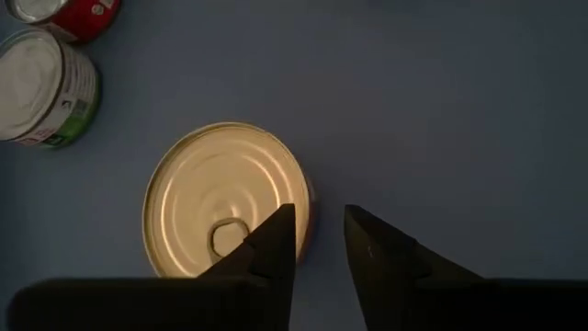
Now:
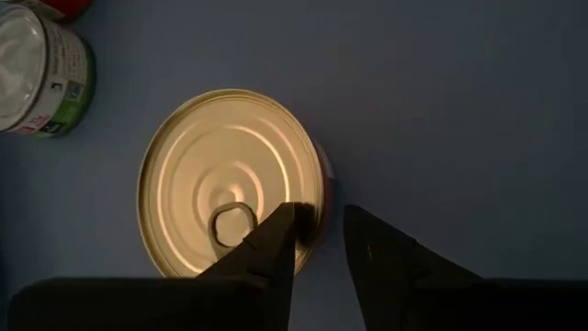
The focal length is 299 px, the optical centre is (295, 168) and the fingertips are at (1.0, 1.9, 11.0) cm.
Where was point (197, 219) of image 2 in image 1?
[201, 230]
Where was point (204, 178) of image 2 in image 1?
[208, 196]
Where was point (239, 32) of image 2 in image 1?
[241, 71]
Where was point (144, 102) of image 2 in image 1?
[147, 124]
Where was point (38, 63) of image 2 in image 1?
[51, 82]
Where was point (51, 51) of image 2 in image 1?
[66, 71]
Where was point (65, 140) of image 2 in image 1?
[66, 152]
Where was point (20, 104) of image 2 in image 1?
[29, 116]
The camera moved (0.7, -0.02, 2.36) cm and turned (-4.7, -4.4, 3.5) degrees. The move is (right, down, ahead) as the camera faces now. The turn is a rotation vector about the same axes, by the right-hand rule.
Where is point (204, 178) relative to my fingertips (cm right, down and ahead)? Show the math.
In image 1: (208, 196)
Lens distortion: small
Corrected for the turn = (208, 196) rotated by (4.7, 4.4, -3.5) degrees = (234, 176)
Shift in x = 234 - 204 = 30 px
Pixels from centre = 234 - 295 = -61 px
Depth = (focal length * move right - pixels from centre * move ahead) / shift = (299 * 0.7 - (-61) * 2.36) / 30 = (209.3 - (-143.96)) / 30 = 353.26 / 30 = 11.8 cm
Right of the camera = (x - centre x) * depth / focal length = (204 - 295) * 11.8 / 299 = -3.6 cm
Down from the camera = (y - centre y) * depth / focal length = (178 - 168) * 11.8 / 299 = 0.4 cm
Offset = (right, down, depth) - fingertips = (-3.6, 0.4, 11.8) - (1.0, 1.9, 11.0) = (-4.6, -1.5, 0.8) cm
Between the fingers? maybe
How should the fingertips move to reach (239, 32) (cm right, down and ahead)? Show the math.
In image 1: (241, 71)
Lens distortion: small
Corrected for the turn = (241, 71) rotated by (4.7, 4.4, -3.5) degrees = (257, 47)
Shift in x = 257 - 239 = 18 px
Pixels from centre = 257 - 295 = -38 px
Depth = (focal length * move right - pixels from centre * move ahead) / shift = (299 * 0.7 - (-38) * 2.36) / 18 = (209.3 - (-89.68)) / 18 = 298.98 / 18 = 16.6 cm
Right of the camera = (x - centre x) * depth / focal length = (239 - 295) * 16.6 / 299 = -3.1 cm
Down from the camera = (y - centre y) * depth / focal length = (32 - 168) * 16.6 / 299 = -7.6 cm
Offset = (right, down, depth) - fingertips = (-3.1, -7.6, 16.6) - (1.0, 1.9, 11.0) = (-4.1, -9.5, 5.6) cm
Between the fingers? no
